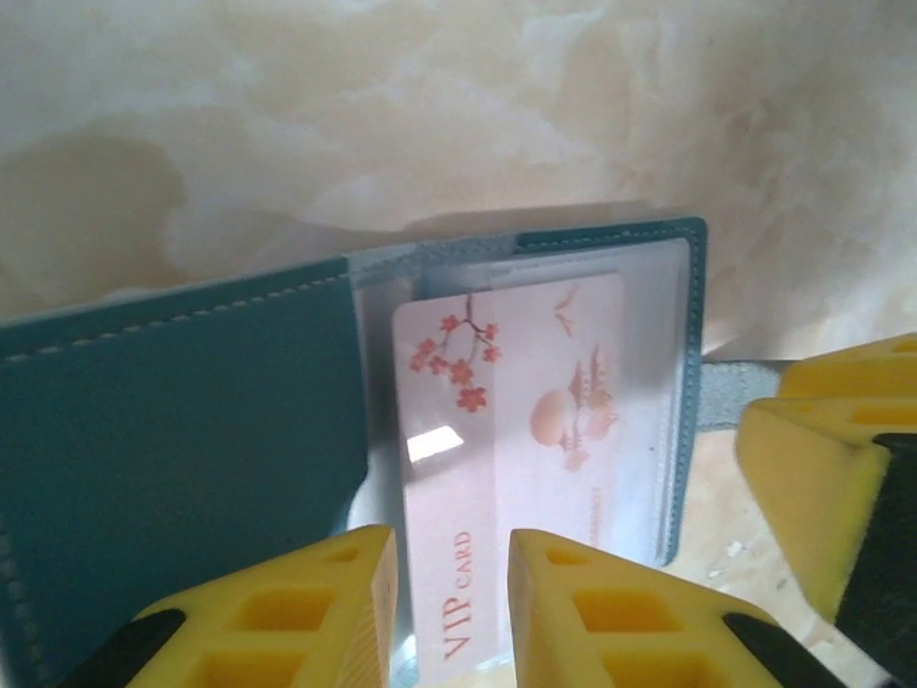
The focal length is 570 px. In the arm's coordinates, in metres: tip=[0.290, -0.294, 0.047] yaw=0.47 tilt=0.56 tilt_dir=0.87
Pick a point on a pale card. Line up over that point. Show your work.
Pale card: at (516, 416)
Spot straight below the gripper: (408, 507)
Error right in the picture ≈ 0.024 m
Error up in the picture ≈ 0.015 m
Picture right, in the arm's axes = (cos(yaw), sin(yaw)) = (cos(0.47), sin(0.47)) = (0.892, 0.453)
Picture up, in the arm's axes = (-sin(yaw), cos(yaw)) = (-0.453, 0.892)
Move = error right × picture right + error up × picture up = 0.024 × (0.892, 0.453) + 0.015 × (-0.453, 0.892) = (0.015, 0.024) m
Target = tip + move = (0.290, -0.294) + (0.015, 0.024) = (0.305, -0.270) m
Distance to move = √(0.015² + 0.024²) = 0.028 m
Lined up already (within 0.02 m)? 0.028 ≥ 0.02, so no
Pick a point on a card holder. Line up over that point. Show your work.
Card holder: at (185, 445)
Spot straight below the gripper: (408, 507)
Error right in the picture ≈ -0.038 m
Error up in the picture ≈ 0.024 m
Picture right, in the arm's axes = (cos(yaw), sin(yaw)) = (cos(0.47), sin(0.47)) = (0.892, 0.453)
Picture up, in the arm's axes = (-sin(yaw), cos(yaw)) = (-0.453, 0.892)
Move = error right × picture right + error up × picture up = -0.038 × (0.892, 0.453) + 0.024 × (-0.453, 0.892) = (-0.045, 0.004) m
Target = tip + move = (0.290, -0.294) + (-0.045, 0.004) = (0.245, -0.290) m
Distance to move = √((-0.045)² + 0.004²) = 0.045 m
Lined up already (within 0.02 m)? 0.045 ≥ 0.02, so no
